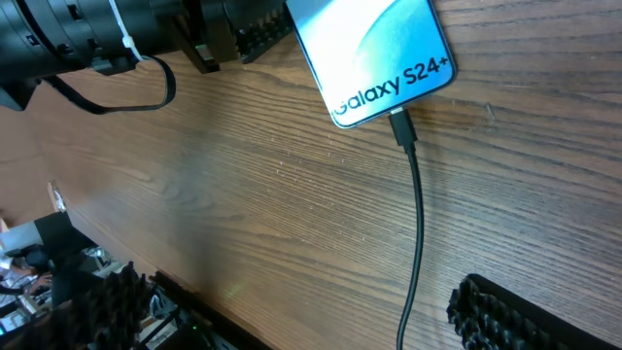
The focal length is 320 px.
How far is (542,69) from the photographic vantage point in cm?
15.9

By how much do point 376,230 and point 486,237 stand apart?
7.9cm

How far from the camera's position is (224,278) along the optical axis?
430 mm

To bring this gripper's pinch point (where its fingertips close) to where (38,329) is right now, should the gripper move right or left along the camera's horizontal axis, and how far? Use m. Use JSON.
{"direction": "left", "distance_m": 0.052}

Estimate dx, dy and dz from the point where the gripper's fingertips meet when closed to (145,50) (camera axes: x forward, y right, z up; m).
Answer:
(0.058, -0.079, 0.095)

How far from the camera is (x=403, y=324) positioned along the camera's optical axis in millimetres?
262

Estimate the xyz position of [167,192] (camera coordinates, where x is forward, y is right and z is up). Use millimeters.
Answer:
(435, -194, -27)

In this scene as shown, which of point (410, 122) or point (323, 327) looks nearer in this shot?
point (410, 122)

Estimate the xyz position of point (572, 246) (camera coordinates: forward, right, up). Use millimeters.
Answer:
(179, 152, -42)

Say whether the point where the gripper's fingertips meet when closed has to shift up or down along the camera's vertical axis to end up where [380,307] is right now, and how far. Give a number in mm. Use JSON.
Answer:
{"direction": "down", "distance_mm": 86}

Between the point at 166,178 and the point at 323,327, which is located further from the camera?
the point at 166,178

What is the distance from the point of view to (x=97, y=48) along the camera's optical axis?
0.490ft

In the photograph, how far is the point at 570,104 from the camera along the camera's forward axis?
158 millimetres

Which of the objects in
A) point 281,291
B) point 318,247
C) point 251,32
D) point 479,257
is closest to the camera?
point 251,32

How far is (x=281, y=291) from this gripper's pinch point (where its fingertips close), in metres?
0.288

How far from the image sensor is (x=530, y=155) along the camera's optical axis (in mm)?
175

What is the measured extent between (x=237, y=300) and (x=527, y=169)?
1.247ft

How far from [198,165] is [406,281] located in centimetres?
25.5

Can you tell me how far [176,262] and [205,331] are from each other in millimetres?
119

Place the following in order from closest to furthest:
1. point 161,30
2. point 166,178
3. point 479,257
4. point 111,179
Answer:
point 161,30 < point 479,257 < point 166,178 < point 111,179

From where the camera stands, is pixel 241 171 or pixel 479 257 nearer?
pixel 479 257

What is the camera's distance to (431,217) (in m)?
0.223

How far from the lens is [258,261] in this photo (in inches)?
14.48

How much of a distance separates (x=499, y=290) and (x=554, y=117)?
0.426ft

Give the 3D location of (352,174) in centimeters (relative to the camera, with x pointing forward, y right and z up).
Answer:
(24.8, 3.5, -0.1)

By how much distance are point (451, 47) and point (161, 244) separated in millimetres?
499

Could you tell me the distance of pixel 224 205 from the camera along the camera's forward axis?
0.366 metres
